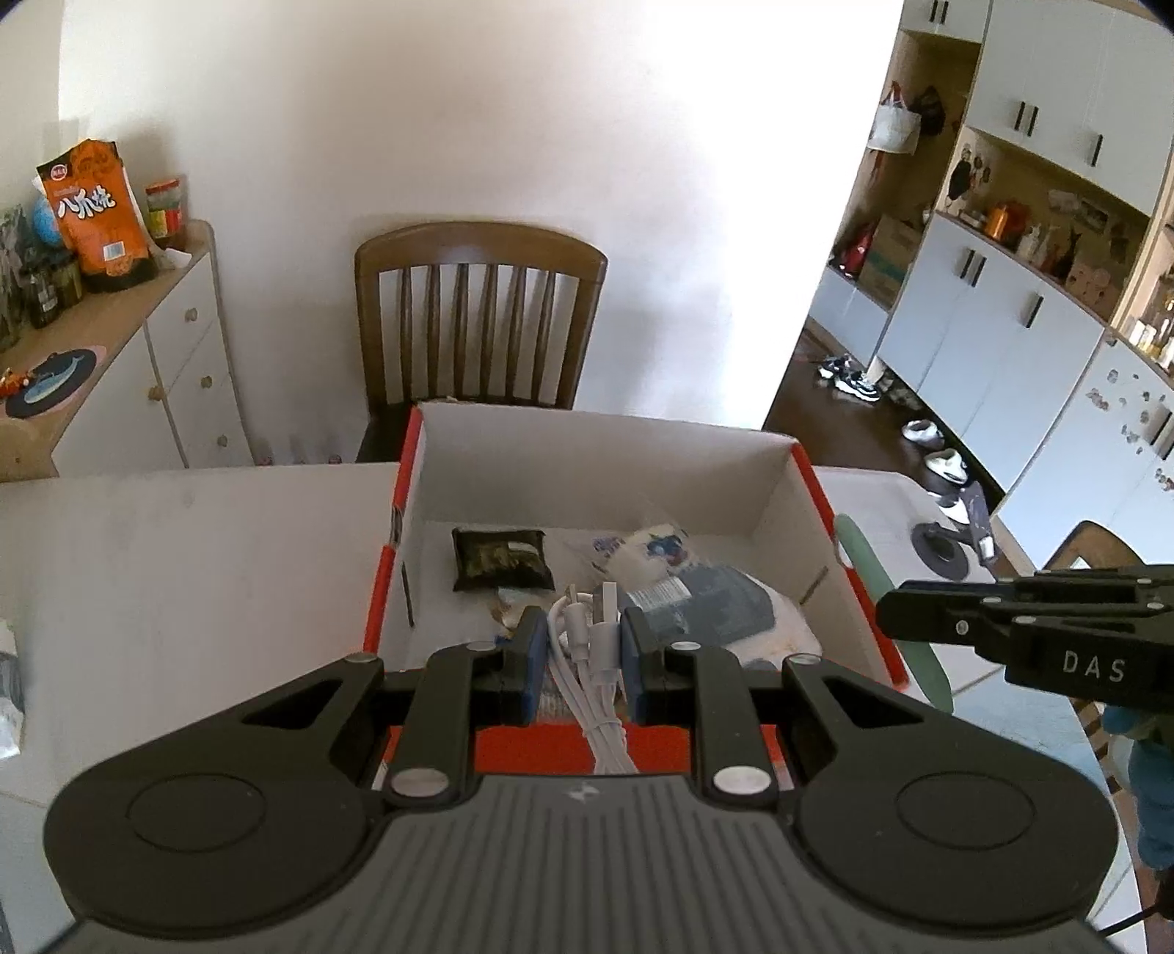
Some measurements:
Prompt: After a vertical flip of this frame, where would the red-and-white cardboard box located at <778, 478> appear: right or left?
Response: right

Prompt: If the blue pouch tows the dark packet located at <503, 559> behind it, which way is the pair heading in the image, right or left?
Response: right

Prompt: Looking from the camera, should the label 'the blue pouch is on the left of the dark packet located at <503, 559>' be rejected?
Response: yes

